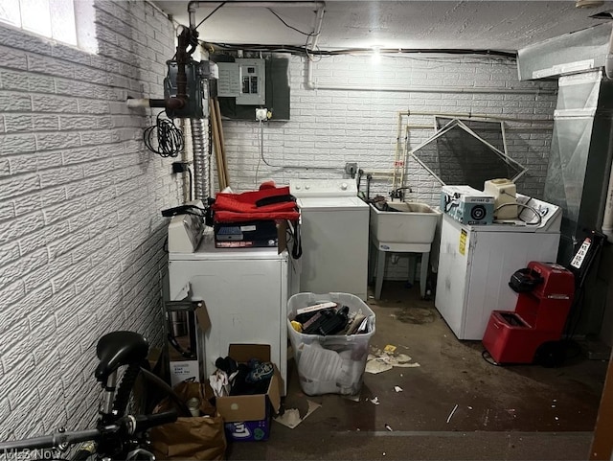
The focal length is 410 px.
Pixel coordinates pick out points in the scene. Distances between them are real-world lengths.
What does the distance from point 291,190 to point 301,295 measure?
1391 millimetres

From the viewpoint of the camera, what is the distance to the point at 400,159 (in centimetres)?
429

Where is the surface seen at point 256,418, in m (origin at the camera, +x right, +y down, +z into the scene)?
(-0.26, 0.96, 2.12)

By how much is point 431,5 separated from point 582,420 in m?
2.56

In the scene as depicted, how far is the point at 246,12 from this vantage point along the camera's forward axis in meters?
2.61

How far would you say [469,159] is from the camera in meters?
4.15

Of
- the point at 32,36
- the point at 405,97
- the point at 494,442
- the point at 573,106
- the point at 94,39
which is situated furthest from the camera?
the point at 405,97

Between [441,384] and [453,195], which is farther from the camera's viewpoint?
[453,195]

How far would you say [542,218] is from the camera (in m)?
3.04

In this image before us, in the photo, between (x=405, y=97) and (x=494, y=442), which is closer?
(x=494, y=442)

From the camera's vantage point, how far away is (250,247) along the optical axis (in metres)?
2.40

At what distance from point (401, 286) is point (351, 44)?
246cm

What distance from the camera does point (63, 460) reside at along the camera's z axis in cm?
105

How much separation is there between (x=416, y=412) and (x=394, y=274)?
86.8 inches

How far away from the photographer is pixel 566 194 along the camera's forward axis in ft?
10.7

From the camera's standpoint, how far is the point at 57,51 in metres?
1.49

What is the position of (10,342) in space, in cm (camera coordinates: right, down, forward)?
(-86, 32, 120)

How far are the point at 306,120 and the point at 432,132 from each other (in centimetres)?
129

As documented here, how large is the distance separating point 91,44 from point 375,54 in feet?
9.25

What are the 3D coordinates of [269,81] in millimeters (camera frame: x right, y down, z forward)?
(-358, -1443, 4031)

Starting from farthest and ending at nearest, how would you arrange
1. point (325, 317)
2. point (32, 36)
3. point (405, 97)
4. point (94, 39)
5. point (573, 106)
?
point (405, 97)
point (573, 106)
point (325, 317)
point (94, 39)
point (32, 36)

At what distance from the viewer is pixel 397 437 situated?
2240mm
